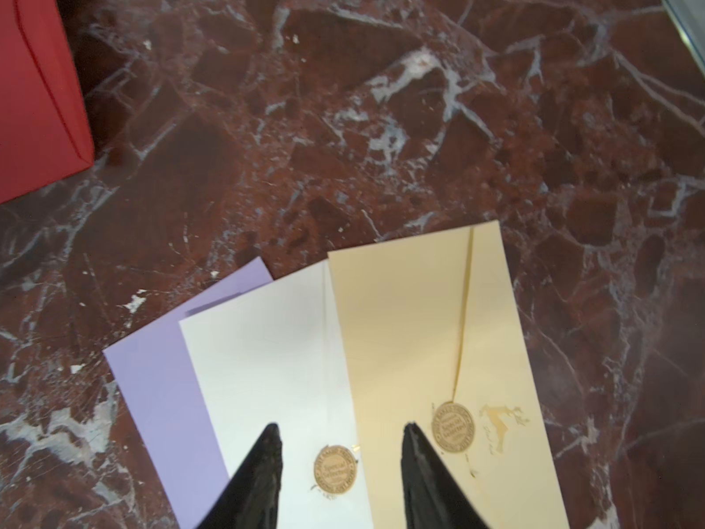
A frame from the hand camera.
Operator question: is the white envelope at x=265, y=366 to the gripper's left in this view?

Yes.

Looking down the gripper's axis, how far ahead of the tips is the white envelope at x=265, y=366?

Estimated 7.3 cm.

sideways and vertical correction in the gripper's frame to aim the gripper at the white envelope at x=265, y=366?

Move the gripper 4.6 cm to the left and 4.3 cm down.

